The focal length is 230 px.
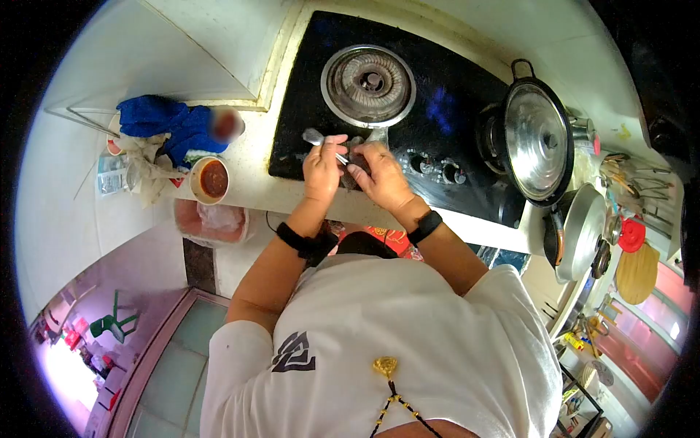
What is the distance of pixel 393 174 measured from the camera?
366 millimetres

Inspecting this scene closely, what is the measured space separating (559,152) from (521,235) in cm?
35.5

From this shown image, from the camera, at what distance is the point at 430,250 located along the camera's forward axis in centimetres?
37.2

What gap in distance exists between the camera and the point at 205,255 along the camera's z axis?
4.064ft

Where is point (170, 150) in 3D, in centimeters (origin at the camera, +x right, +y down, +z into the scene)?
(-41.1, -18.6, 33.9)

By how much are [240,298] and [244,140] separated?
1.097 feet

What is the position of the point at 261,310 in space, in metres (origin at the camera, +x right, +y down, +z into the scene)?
(-0.138, 0.108, 0.289)

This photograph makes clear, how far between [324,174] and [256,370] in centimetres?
28.7

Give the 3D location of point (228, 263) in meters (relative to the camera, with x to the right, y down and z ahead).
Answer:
(-0.854, 0.190, 1.310)

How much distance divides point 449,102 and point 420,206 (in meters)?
0.309

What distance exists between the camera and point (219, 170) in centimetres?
41.8

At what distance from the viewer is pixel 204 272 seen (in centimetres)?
122.8

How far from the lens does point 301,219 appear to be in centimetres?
34.5

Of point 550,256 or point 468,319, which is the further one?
point 550,256

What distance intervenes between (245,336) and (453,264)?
0.334 m

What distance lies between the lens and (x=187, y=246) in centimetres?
125.0

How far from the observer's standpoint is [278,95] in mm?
395

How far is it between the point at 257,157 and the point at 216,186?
0.114m

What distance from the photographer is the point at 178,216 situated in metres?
0.499
